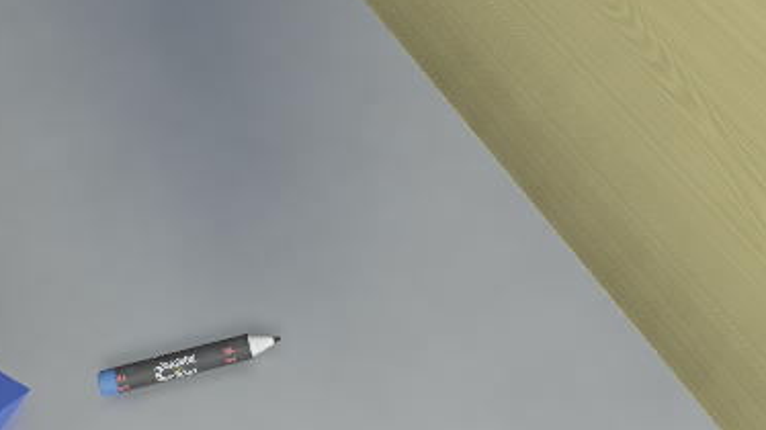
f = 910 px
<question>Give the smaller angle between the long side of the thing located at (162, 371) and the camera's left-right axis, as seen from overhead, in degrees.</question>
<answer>16 deg.</answer>
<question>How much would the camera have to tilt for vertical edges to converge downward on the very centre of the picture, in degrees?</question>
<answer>30 deg.</answer>
